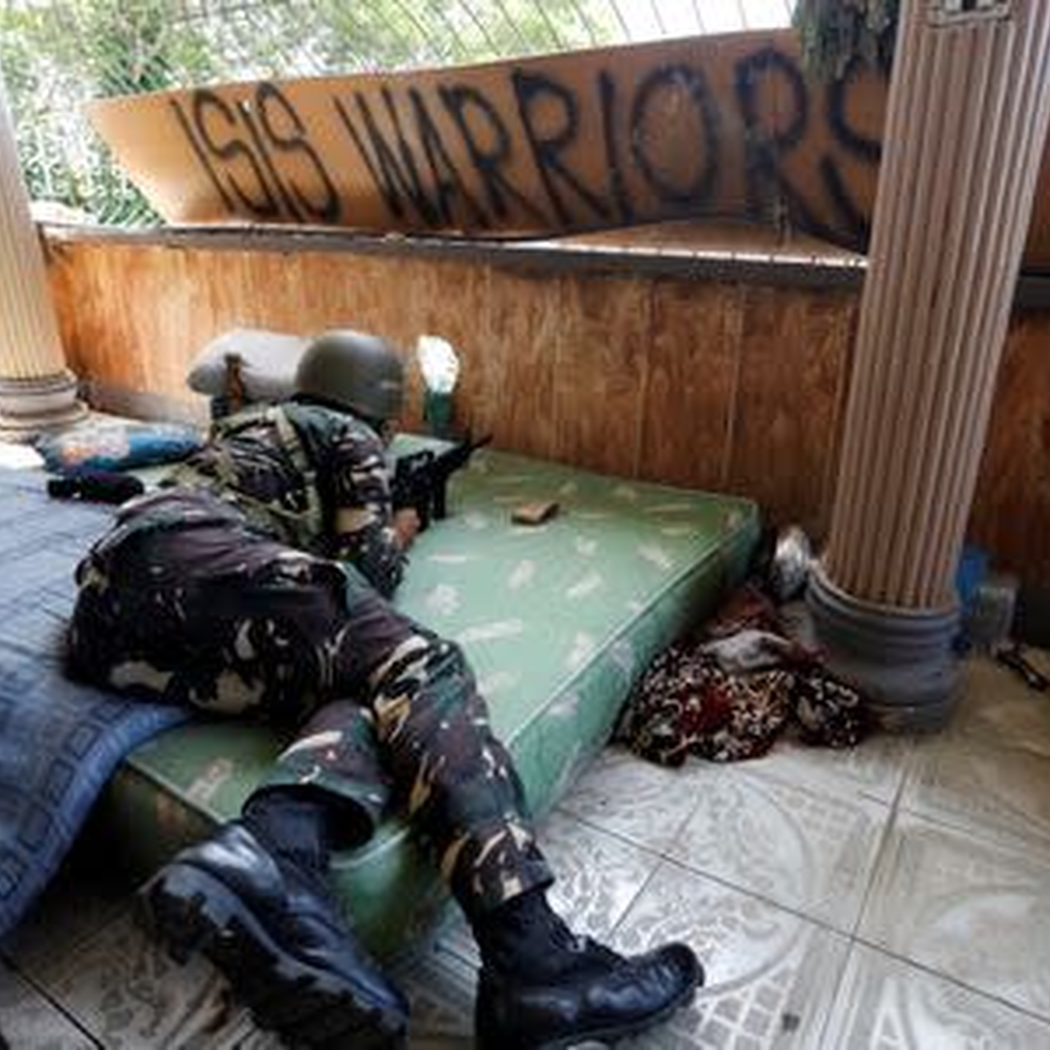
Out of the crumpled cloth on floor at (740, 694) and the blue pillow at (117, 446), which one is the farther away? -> blue pillow
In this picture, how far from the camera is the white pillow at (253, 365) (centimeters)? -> 274.0
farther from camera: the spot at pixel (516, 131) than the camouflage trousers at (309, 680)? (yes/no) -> Yes.
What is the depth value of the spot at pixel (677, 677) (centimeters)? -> 187.3
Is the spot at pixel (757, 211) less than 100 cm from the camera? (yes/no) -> No.
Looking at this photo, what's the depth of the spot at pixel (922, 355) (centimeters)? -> 167.7
